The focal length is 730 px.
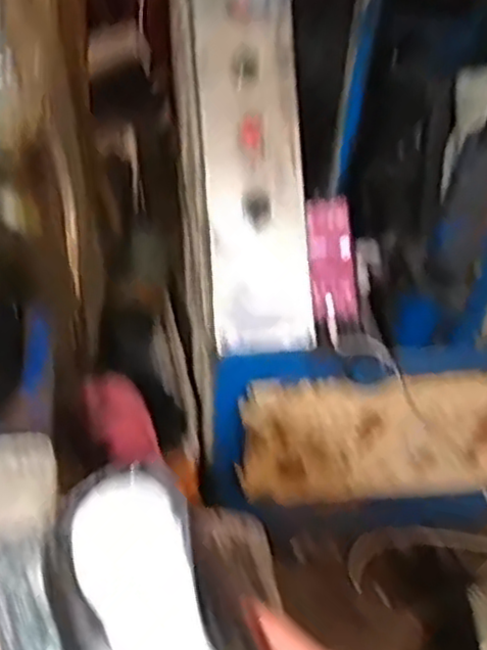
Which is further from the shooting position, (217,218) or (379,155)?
(379,155)

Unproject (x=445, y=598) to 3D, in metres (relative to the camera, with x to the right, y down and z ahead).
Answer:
(0.378, 0.515, 1.460)

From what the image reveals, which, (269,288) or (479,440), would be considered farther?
(479,440)

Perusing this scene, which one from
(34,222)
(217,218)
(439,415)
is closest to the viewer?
(34,222)

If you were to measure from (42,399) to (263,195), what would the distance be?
1.279 ft

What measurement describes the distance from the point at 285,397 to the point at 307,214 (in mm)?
249

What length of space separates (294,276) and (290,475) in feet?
1.20

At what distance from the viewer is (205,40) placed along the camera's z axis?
3.056 feet

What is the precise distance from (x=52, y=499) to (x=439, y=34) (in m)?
0.83

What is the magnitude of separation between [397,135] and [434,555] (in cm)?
76.8

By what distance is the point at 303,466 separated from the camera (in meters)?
1.15

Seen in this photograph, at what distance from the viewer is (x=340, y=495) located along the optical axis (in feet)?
4.02

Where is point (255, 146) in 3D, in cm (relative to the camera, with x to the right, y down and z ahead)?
(1.5, -23.3, 95.5)

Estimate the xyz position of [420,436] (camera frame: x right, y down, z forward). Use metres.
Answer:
(0.262, 0.166, 1.140)

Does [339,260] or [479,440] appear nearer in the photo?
[339,260]

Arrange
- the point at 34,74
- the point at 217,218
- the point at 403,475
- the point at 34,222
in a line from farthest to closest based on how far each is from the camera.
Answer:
the point at 403,475 → the point at 217,218 → the point at 34,222 → the point at 34,74

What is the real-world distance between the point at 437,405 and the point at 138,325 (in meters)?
0.49

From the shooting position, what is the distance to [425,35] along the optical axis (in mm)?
1075

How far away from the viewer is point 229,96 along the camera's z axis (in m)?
0.93

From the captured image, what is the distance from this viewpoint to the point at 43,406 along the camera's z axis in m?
0.80

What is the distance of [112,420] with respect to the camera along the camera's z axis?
0.93 m

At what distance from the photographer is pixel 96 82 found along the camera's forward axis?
5.519ft

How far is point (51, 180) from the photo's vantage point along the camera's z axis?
0.63 metres
